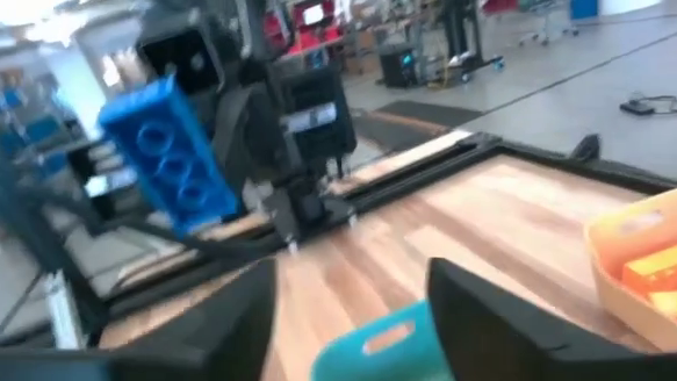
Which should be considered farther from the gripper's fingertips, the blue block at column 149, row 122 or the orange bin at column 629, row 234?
orange bin

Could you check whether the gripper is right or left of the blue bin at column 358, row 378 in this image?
left

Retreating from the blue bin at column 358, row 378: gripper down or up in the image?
up

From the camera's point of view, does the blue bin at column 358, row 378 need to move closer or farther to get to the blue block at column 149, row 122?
closer

